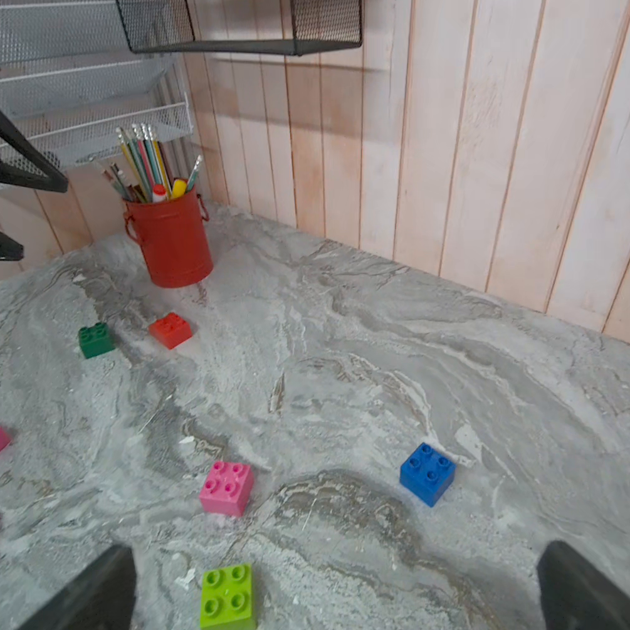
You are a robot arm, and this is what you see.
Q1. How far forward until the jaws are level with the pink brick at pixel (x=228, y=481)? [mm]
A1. 189 mm.

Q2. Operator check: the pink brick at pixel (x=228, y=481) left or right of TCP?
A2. Left.

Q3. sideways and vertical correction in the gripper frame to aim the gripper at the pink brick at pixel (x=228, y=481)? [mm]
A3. Left: 93 mm, then down: 167 mm.

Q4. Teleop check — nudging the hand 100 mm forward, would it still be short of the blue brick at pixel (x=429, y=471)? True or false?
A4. True.

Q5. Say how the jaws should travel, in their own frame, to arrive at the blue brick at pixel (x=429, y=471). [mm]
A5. Right: 67 mm, then down: 154 mm, then forward: 188 mm.

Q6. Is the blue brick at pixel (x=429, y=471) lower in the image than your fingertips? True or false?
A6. False.

